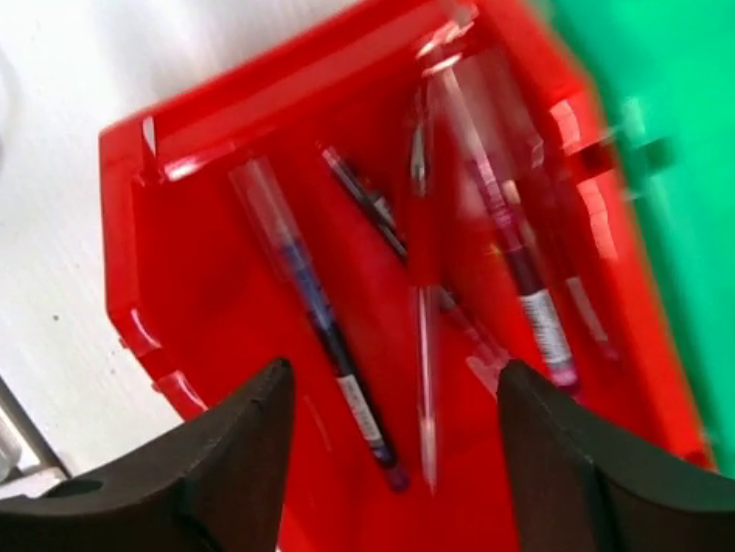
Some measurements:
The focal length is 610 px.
[INFO] pixel [574, 210] observed depth: 15 cm
[INFO] depth to pixel [609, 493]: 7 cm
[INFO] distance camera to pixel [484, 391]: 23 cm
[INFO] pixel [728, 422] range from camera: 15 cm
[INFO] pixel [323, 363] vs pixel [728, 311] farther: pixel [323, 363]
[INFO] camera-to-pixel [190, 358] distance: 16 cm
[INFO] pixel [484, 391] to pixel [323, 363] straight line: 6 cm
